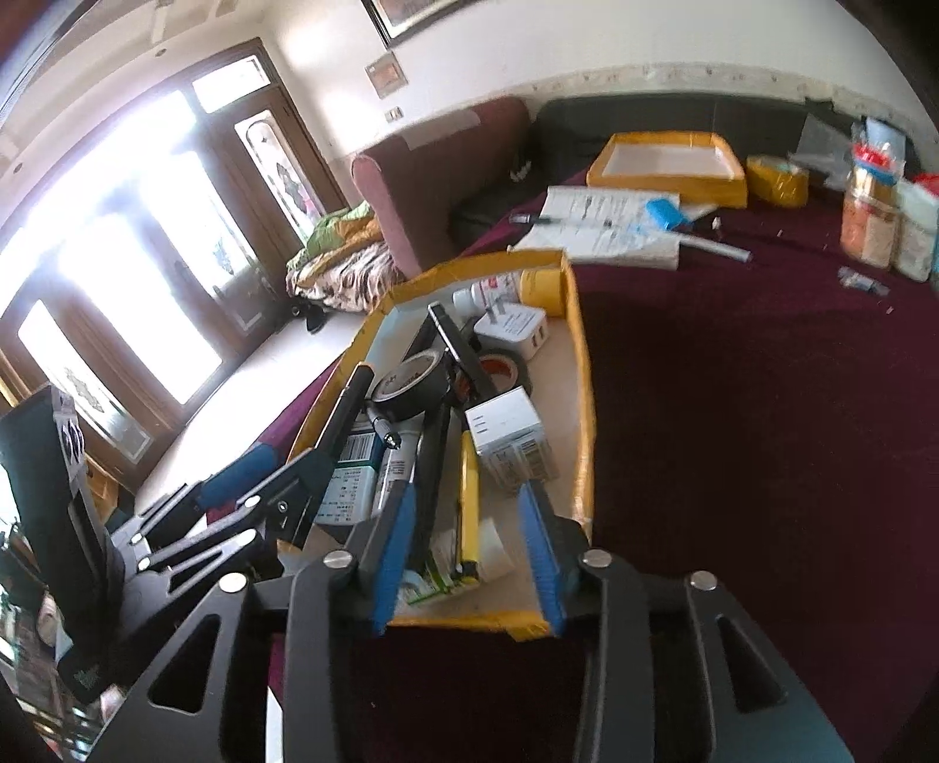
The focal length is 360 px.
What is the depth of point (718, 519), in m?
0.148
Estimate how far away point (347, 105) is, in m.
1.996
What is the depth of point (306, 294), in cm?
223.7
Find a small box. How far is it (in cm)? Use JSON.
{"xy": [506, 430], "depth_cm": 17.6}
